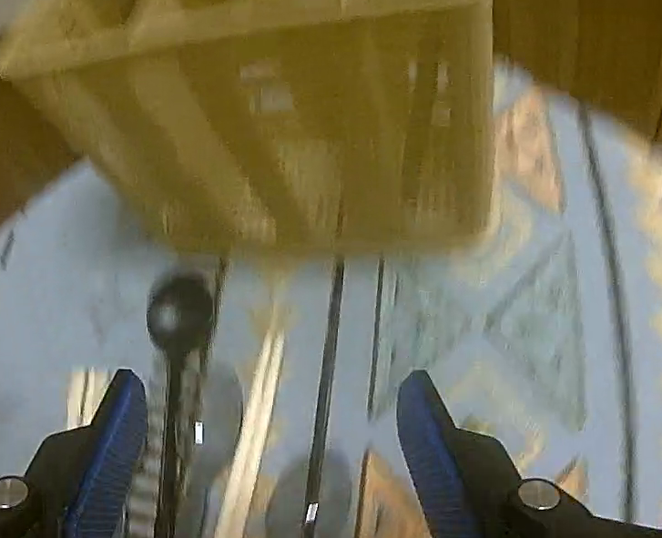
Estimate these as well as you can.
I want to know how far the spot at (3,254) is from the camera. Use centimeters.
It's 33.9cm away.
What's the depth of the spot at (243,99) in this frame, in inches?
The depth is 7.2in.
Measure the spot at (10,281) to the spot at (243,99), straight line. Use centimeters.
Close to 23.9cm.
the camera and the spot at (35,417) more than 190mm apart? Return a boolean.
True
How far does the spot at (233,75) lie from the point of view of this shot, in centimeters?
Its depth is about 17.4cm.
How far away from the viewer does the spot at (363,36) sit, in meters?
The depth is 0.155m.
